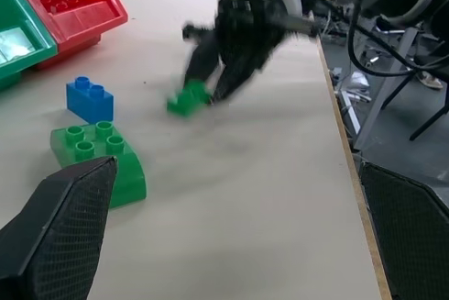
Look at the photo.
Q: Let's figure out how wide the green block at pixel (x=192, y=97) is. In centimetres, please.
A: Somewhere near 1.7 cm.
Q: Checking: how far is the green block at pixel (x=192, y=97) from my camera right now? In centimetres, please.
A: It's 23.9 cm away.
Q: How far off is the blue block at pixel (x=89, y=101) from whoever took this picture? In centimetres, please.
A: Depth: 23.6 cm.
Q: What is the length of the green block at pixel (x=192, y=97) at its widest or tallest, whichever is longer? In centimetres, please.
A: Approximately 2.9 cm.
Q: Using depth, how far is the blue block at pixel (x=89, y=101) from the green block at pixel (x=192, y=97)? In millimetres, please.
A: It comes to 68 mm.
